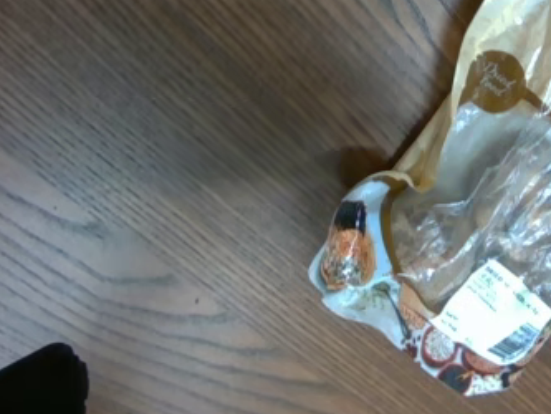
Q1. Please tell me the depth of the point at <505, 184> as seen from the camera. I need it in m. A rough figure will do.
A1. 0.20m

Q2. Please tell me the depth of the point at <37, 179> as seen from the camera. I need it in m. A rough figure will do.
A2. 0.24m

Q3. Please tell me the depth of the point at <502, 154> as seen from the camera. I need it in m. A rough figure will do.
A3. 0.19m

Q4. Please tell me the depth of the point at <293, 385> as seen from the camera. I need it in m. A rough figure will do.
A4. 0.27m

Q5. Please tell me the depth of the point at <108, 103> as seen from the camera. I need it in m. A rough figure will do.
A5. 0.22m

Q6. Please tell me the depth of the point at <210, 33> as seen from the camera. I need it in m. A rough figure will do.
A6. 0.21m

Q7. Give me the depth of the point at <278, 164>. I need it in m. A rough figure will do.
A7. 0.23m

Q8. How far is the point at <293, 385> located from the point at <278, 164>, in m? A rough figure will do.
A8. 0.12m

